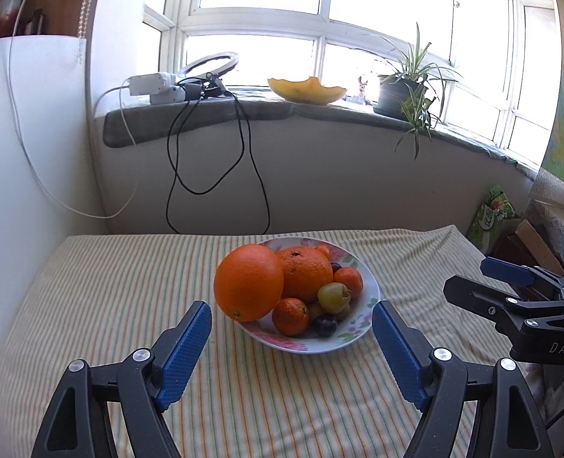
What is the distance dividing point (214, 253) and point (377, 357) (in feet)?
0.854

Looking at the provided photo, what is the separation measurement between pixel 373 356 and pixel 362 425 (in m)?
0.081

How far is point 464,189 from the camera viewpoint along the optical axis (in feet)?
2.127

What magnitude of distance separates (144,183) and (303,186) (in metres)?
0.375

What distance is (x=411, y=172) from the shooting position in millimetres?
593

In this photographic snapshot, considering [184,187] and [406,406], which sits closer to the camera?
[406,406]

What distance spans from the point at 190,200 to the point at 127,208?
169 mm

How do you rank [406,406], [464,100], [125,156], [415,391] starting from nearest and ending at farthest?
[415,391]
[406,406]
[125,156]
[464,100]

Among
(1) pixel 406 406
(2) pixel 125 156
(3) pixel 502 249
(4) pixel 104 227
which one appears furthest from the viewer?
(3) pixel 502 249

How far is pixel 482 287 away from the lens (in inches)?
4.28

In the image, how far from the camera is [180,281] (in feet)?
0.994

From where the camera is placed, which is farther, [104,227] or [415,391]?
[104,227]

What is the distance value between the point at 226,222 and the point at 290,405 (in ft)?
1.546

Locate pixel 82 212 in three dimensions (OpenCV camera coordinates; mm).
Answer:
(-444, -40, 424)

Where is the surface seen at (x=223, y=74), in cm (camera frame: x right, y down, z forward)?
(-19.9, -51.0, 69.5)

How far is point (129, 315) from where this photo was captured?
248 mm

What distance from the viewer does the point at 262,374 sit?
21.1 centimetres

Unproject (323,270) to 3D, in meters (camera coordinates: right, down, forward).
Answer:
(0.044, 0.044, 0.262)

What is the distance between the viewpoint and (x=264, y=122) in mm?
483

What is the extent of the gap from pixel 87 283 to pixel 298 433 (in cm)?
33.0

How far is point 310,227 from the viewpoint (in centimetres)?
64.7

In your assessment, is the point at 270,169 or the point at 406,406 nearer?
the point at 406,406

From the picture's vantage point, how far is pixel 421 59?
484 mm
